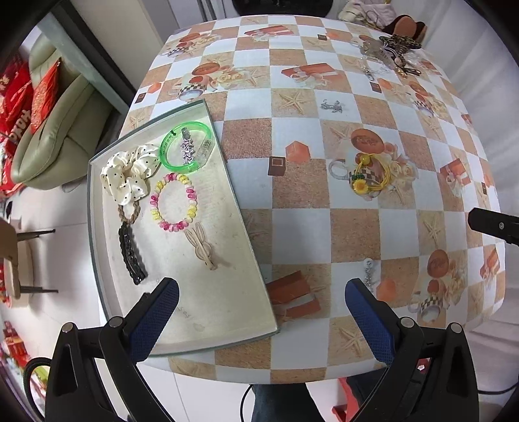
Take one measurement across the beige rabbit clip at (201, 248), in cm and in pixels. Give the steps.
Real size: about 5.5 cm
Edge pixels: (191, 226), (212, 270)
Size in pixels = sqrt((212 - 191)^2 + (270 - 226)^2) = 49 px
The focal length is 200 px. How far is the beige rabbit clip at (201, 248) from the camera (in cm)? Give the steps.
Depth = focal length * real size / size in pixels = 200 * 5.5 / 49 = 22.4 cm
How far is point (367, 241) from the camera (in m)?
0.21
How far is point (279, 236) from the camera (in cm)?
22.2
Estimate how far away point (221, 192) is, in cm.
23.1
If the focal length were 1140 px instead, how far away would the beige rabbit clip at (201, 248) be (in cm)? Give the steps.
Depth = focal length * real size / size in pixels = 1140 * 5.5 / 49 = 128.0 cm
